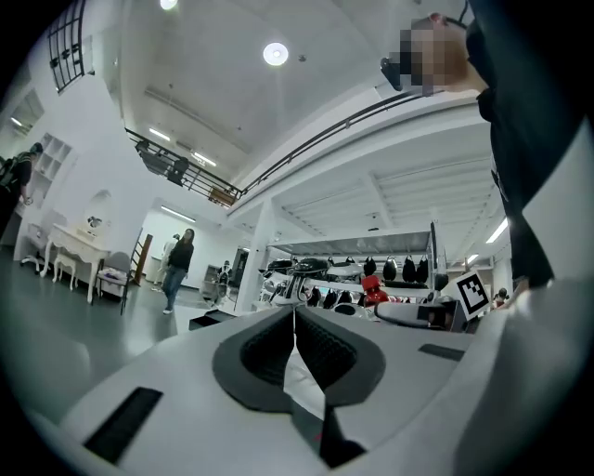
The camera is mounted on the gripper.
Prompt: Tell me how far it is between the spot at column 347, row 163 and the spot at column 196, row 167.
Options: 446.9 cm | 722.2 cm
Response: 446.9 cm

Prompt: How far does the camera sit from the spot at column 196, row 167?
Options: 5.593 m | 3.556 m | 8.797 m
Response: 3.556 m

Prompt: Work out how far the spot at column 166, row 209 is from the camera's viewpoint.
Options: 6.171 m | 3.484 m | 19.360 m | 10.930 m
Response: 3.484 m

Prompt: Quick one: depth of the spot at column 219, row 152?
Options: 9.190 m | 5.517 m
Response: 5.517 m

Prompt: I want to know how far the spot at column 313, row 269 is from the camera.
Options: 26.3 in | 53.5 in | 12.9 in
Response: 53.5 in

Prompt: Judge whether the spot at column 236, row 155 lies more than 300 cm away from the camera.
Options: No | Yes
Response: Yes

